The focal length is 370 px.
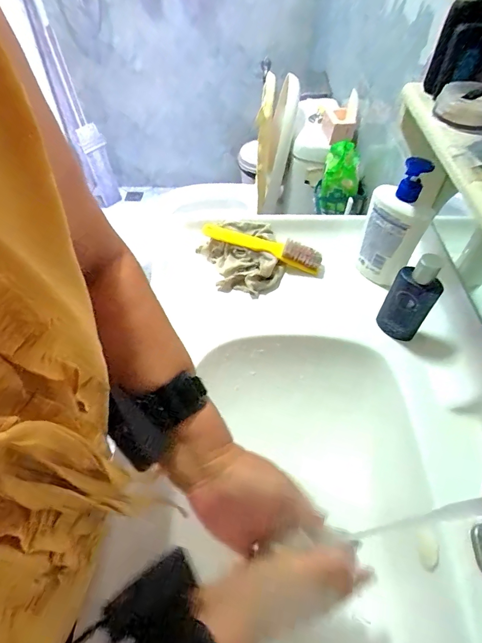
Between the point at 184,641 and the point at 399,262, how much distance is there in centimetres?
51.1

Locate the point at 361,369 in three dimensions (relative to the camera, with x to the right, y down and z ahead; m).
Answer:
(0.174, 0.069, 0.533)

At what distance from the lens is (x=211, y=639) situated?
10.30 inches

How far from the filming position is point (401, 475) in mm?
495

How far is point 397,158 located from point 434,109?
1.623 feet

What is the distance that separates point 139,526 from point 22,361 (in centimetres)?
17.7

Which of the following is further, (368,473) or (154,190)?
(154,190)

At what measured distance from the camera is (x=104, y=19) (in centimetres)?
184.4

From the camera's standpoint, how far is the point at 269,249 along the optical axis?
61.6cm

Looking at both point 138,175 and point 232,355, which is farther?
point 138,175

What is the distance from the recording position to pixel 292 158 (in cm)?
116.0

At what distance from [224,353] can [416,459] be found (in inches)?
11.85

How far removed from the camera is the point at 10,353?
6.96 inches

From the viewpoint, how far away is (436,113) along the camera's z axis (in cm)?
40.0

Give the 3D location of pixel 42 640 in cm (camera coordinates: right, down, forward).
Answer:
(-10.4, 16.7, 19.3)

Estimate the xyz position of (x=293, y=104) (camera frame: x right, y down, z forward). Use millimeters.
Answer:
(171, -705, 1198)

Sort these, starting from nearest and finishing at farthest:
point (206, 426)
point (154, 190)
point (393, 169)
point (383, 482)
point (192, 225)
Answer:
point (206, 426) → point (383, 482) → point (192, 225) → point (393, 169) → point (154, 190)

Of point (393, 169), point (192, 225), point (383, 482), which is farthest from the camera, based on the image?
point (393, 169)

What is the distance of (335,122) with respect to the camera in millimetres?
1068

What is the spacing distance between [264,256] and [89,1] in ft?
7.04

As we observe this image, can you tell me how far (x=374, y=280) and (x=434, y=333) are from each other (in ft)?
0.43

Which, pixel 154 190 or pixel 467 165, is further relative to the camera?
pixel 154 190

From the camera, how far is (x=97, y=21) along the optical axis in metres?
1.87
